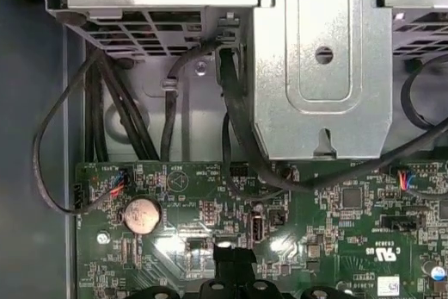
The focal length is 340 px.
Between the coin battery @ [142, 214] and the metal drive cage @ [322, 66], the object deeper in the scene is the coin battery.
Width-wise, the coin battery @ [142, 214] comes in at 2.1 centimeters.
